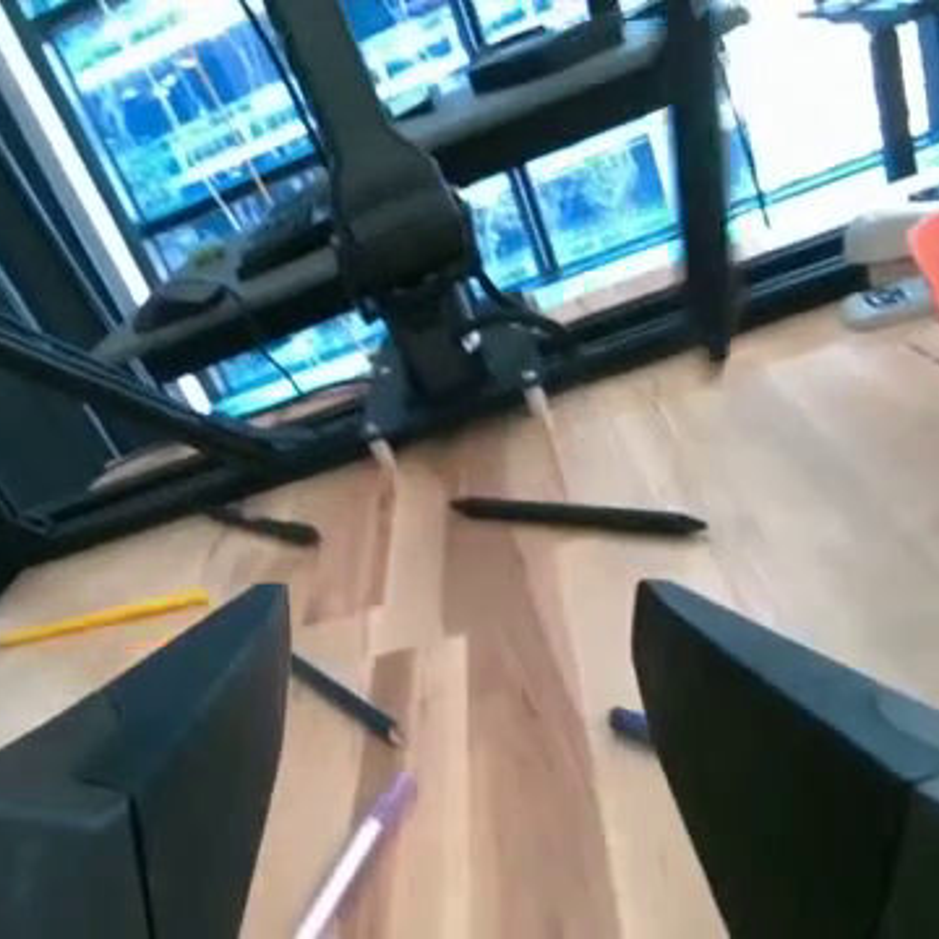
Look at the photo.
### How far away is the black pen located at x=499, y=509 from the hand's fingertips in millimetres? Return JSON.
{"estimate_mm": 336}

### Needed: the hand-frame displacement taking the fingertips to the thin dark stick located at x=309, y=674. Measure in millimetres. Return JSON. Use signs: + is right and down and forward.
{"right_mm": -49, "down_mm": 165, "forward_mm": 230}

